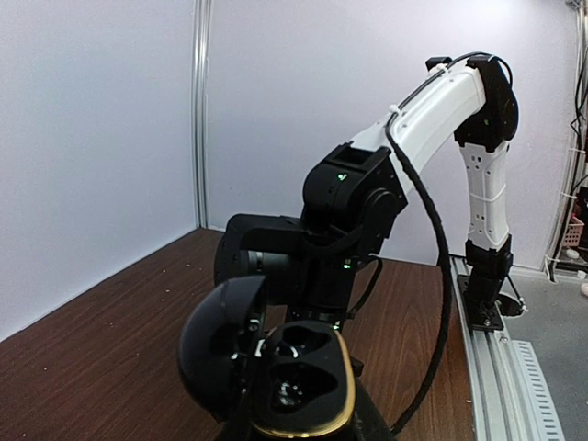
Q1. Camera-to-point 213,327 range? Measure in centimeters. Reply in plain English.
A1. The depth is 6.7 cm.

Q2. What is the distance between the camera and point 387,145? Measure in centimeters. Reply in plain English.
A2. Estimated at 25.6 cm.

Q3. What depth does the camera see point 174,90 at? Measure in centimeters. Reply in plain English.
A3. Point 174,90 sits about 72.8 cm away.

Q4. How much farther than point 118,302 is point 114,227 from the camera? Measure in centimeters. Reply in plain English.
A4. Close to 11.7 cm.

